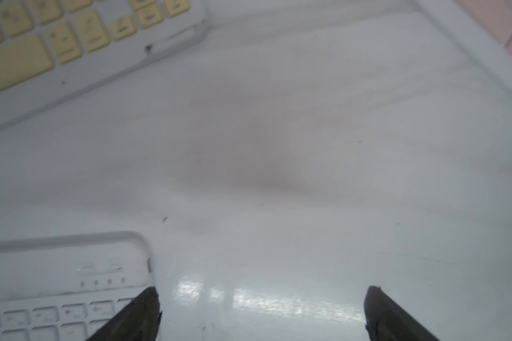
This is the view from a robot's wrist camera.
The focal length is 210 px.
- Give me the depth of the yellow keypad at (x=62, y=41). [m]
- 0.121 m
- is the gripper right of the yellow-keyed keypad at (x=123, y=28)
Reply YES or NO.
- YES
- Work out how far left or right the yellow keypad at (x=62, y=41) is from the claw. [m]
- 0.116 m to the left
- which way in the cam pic up or down so the jaws face the yellow keypad at (x=62, y=41)
- Up
